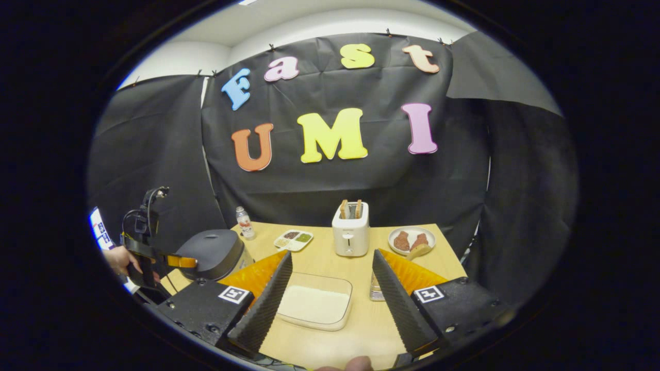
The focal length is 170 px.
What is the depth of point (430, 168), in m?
0.765
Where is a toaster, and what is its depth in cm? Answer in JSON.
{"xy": [351, 227], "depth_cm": 54.3}
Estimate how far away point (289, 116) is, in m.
0.841
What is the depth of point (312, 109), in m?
0.818
